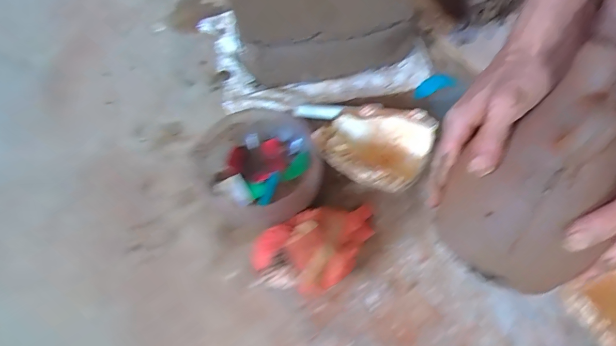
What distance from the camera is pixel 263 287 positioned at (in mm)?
757

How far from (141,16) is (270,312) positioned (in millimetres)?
942

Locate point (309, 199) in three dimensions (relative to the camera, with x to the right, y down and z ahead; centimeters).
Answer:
(0.3, 5.2, 79.6)

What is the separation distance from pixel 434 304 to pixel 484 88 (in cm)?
49.4

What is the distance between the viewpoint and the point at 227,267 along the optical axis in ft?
2.603

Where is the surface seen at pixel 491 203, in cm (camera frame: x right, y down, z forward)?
(15.6, 2.6, 34.6)

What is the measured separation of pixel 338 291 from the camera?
757mm

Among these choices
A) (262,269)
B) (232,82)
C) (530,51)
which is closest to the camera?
(530,51)

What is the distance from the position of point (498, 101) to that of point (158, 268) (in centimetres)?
70.3

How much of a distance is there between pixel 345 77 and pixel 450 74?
0.259m

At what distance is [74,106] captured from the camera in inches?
41.65

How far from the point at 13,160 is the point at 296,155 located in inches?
28.66

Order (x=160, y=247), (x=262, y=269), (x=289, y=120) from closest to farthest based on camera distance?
1. (x=262, y=269)
2. (x=160, y=247)
3. (x=289, y=120)

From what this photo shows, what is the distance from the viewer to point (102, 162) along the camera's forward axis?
952mm

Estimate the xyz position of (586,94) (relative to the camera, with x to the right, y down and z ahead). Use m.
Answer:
(0.218, -0.062, 0.319)

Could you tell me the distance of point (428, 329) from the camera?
71.3cm

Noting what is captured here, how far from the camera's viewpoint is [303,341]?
0.712 m

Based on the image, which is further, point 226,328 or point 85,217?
point 85,217

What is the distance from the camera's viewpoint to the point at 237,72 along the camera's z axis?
3.513 ft

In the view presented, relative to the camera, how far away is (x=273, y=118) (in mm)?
908

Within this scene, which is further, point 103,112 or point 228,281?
point 103,112

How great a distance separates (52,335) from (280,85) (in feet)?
2.350

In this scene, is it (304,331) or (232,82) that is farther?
(232,82)
